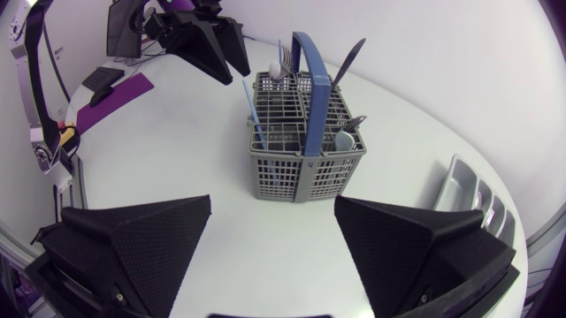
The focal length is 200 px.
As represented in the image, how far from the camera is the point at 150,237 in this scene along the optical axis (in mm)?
49

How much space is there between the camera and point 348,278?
22.9cm

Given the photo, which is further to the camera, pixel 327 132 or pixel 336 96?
pixel 336 96

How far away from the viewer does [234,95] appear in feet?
1.759

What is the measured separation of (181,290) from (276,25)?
37.80 inches

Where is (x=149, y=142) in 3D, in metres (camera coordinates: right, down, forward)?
(-0.294, -0.015, 0.408)

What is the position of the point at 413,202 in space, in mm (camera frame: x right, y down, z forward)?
(264, 103, 308)

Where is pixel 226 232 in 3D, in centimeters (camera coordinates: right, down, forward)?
(-7.3, 12.7, 27.9)

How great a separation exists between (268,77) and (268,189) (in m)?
0.206

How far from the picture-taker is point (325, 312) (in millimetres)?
196

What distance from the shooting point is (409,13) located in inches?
15.69

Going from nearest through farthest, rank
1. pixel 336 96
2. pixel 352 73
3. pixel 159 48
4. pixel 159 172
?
pixel 336 96 < pixel 159 172 < pixel 352 73 < pixel 159 48

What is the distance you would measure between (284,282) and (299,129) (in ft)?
0.689

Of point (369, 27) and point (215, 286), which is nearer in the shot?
point (215, 286)

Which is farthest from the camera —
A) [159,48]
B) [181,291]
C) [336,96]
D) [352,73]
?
[159,48]

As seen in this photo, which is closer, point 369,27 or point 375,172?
point 375,172

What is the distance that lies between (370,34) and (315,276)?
691 millimetres

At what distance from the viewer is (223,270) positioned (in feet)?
0.781

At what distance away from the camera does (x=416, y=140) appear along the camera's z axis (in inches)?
16.86

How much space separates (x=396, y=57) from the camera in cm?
51.9

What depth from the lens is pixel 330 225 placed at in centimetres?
28.9

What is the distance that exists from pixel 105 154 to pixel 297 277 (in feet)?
1.682

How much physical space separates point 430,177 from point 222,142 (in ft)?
1.529
